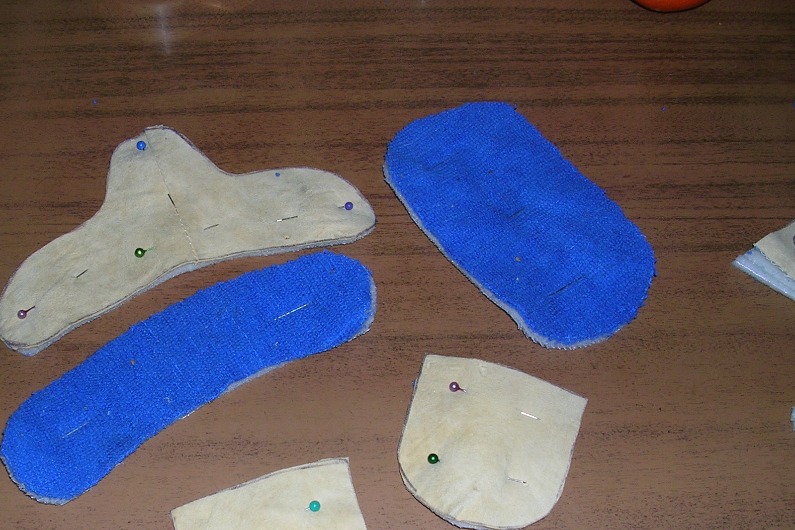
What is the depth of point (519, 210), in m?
0.48
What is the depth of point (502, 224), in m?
0.48
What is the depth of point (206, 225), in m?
0.48
